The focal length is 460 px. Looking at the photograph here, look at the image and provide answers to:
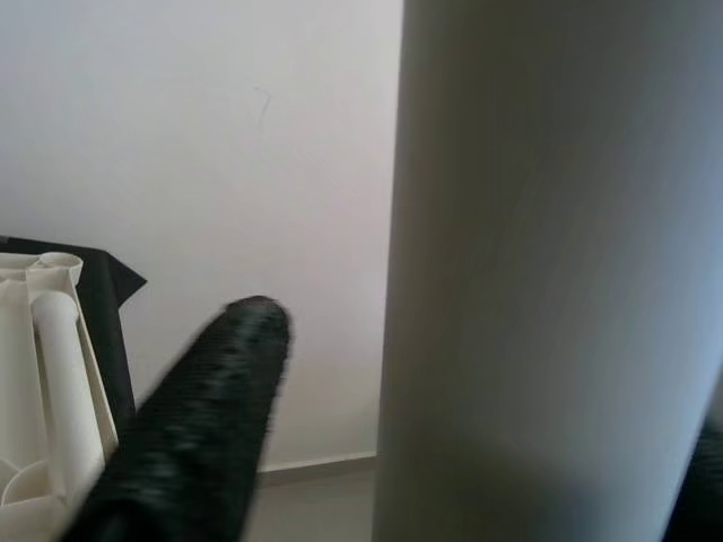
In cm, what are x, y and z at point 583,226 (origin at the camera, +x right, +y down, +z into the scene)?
(1.8, -0.4, 3.8)

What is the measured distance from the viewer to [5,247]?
68.5 cm

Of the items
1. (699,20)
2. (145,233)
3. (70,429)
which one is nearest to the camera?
(699,20)

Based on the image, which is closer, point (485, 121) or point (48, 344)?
point (485, 121)

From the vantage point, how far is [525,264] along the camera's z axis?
3.9 cm

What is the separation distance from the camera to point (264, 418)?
0.239ft

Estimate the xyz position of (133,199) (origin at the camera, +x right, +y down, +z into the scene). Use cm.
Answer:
(-39.5, -12.2, 78.0)

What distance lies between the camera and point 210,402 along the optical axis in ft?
0.215

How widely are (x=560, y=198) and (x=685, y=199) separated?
10 millimetres

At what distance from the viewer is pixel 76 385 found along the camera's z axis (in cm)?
43.6

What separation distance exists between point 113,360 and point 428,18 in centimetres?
62.7

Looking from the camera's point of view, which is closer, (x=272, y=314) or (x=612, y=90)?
(x=612, y=90)

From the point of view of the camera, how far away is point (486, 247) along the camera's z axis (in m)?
0.040

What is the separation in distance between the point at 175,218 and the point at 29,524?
0.612 m

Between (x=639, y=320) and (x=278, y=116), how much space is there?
885 millimetres

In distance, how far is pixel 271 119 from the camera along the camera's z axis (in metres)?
0.849

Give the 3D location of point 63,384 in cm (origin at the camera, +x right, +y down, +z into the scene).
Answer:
(-28.5, 10.7, 43.2)

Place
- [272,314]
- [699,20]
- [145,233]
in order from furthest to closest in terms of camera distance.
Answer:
[145,233]
[272,314]
[699,20]

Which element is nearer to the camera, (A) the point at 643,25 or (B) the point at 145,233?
(A) the point at 643,25

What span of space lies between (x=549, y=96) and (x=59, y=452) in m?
0.436

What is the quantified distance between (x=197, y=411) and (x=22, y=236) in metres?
0.830

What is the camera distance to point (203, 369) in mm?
69

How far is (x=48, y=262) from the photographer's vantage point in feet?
1.987
